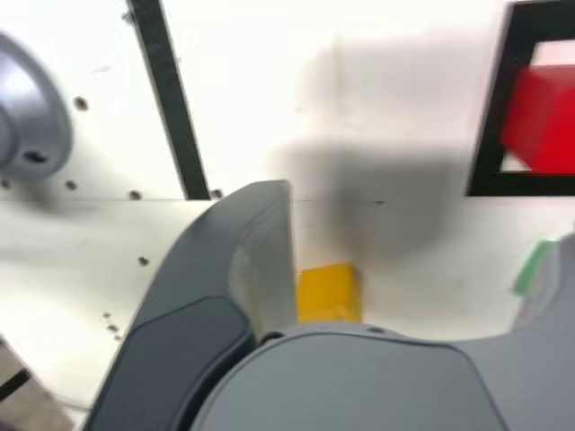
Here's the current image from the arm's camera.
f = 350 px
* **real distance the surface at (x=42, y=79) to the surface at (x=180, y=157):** 9.4 centimeters
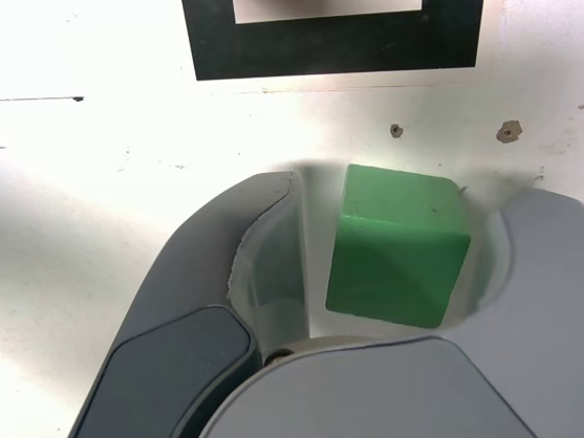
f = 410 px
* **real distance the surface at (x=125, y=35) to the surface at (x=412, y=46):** 10.2 centimeters
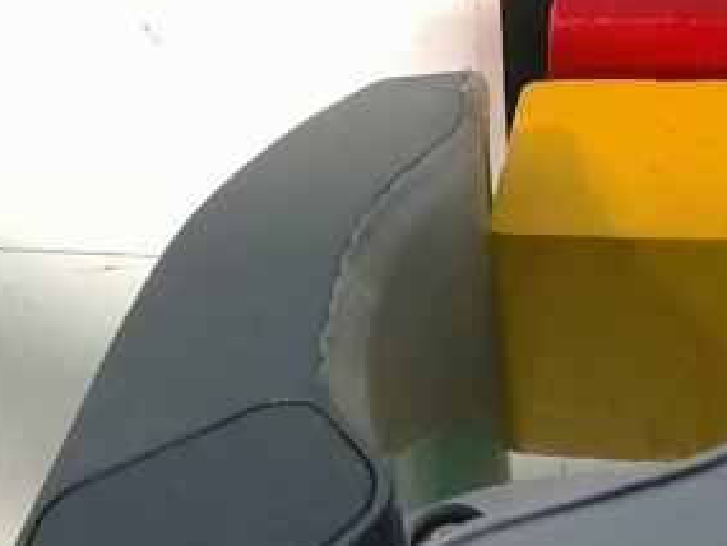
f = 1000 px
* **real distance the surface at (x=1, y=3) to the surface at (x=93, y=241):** 6.4 centimeters
